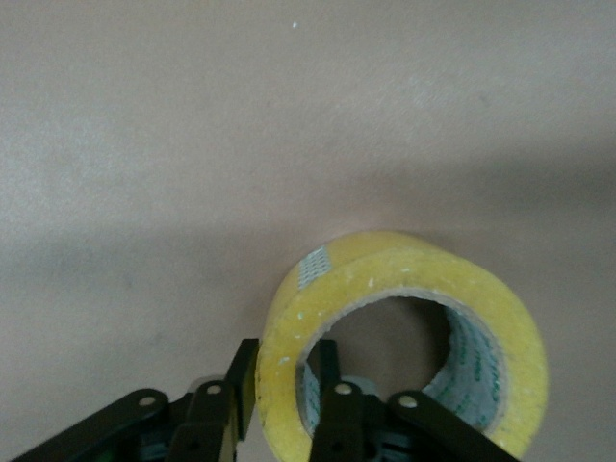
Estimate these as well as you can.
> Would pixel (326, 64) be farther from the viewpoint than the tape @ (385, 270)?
yep
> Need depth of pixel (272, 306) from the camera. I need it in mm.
approximately 168 mm
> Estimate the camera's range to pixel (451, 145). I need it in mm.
approximately 171 mm
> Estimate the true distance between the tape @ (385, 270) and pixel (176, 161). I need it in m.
approximately 0.106 m
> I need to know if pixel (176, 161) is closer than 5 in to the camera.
nope
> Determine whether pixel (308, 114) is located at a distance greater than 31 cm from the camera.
nope
